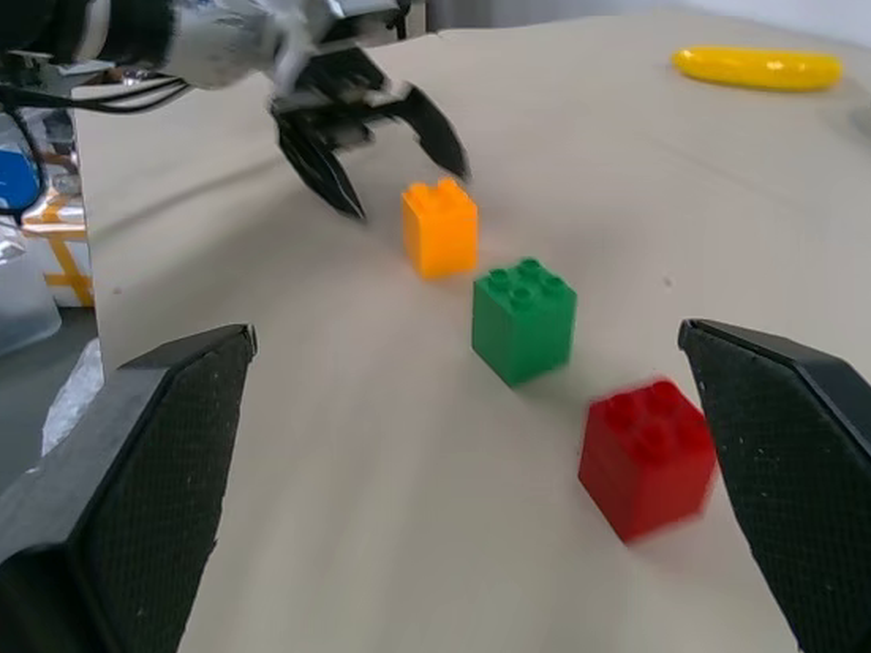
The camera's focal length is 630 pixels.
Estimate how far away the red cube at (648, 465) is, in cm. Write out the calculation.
Actual size: about 4.3 cm
Endpoints: (623, 392), (668, 523)
Size in pixels = sqrt((668 - 623)^2 + (523 - 392)^2) = 139 px
Depth = focal length * actual size / size in pixels = 630 * 4.3 / 139 = 19.5 cm
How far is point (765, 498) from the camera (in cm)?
7.9
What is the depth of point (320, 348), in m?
0.282
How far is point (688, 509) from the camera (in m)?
0.195
